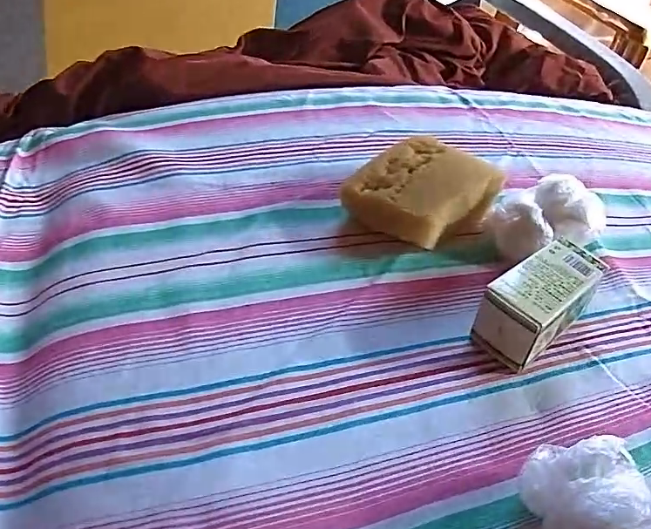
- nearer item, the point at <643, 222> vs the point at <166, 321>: The point at <166, 321>.
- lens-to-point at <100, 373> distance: 21.0 centimetres.
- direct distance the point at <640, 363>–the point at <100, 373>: 25.7 centimetres.
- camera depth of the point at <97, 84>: 38.1 centimetres.
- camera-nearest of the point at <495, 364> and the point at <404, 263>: The point at <495, 364>.
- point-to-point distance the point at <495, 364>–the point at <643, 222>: 20.0 centimetres.
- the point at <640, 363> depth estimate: 23.5 centimetres.
